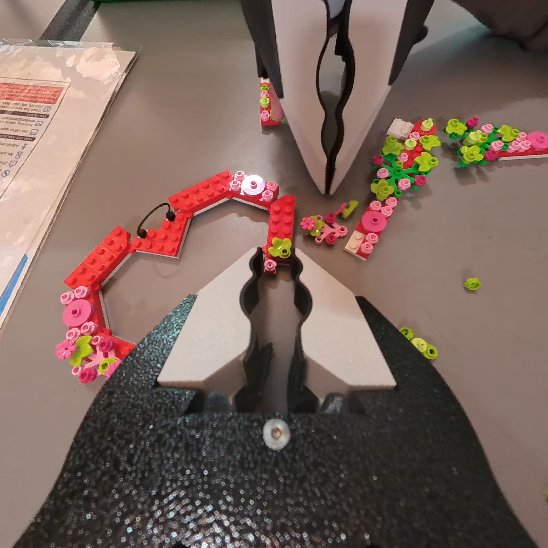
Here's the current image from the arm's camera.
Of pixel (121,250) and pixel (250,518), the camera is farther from pixel (121,250).
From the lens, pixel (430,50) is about 22.3 centimetres away.
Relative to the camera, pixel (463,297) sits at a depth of 14.4 centimetres.
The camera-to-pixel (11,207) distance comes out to 17.7 centimetres.
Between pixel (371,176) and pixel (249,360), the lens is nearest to pixel (249,360).
